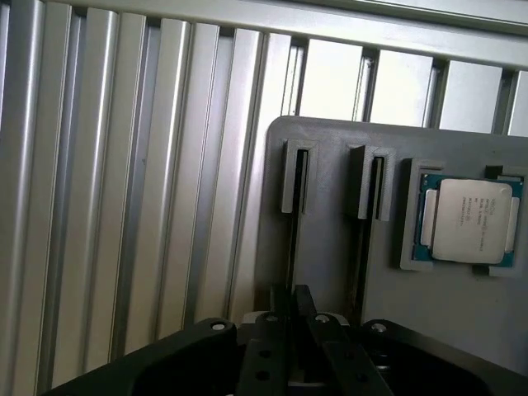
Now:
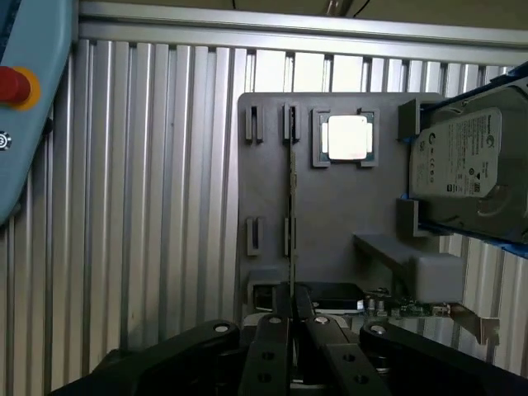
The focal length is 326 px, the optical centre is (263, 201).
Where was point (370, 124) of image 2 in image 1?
[515, 201]
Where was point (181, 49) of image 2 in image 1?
[169, 25]
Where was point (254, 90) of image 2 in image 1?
[299, 110]
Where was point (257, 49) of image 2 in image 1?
[311, 39]
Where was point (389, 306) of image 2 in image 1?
out of view
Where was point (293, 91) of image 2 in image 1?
[370, 118]
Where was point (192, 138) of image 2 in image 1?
[178, 190]
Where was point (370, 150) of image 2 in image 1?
[509, 249]
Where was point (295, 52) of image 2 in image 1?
[381, 49]
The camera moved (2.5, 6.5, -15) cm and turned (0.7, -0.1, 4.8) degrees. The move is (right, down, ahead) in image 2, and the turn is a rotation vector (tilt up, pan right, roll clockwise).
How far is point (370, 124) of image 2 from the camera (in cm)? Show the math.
Match in image 1: (515, 201)
Lens distortion: small
With the camera's turn undone = (515, 201) rotated by (-0.7, 0.1, -4.8) degrees = (515, 184)
Parallax in x = 515 - 370 = 145 px
Pixels from centre = 515 - 263 = 252 px
Depth = (focal length · move right - pixels from centre · move ahead) / parallax = (326 · 2.5 - 252 · (-15)) / 145 = (815 - (-3780)) / 145 = 4595 / 145 = 31.7 cm
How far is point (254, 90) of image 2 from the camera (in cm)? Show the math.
Match in image 1: (299, 110)
Lens distortion: small
With the camera's turn undone = (299, 110) rotated by (-0.7, 0.1, -4.8) degrees = (292, 112)
Parallax in x = 292 - 254 = 38 px
Pixels from centre = 292 - 263 = 29 px
Depth = (focal length · move right - pixels from centre · move ahead) / parallax = (326 · 2.5 - 29 · (-15)) / 38 = (815 - (-435)) / 38 = 1250 / 38 = 32.9 cm
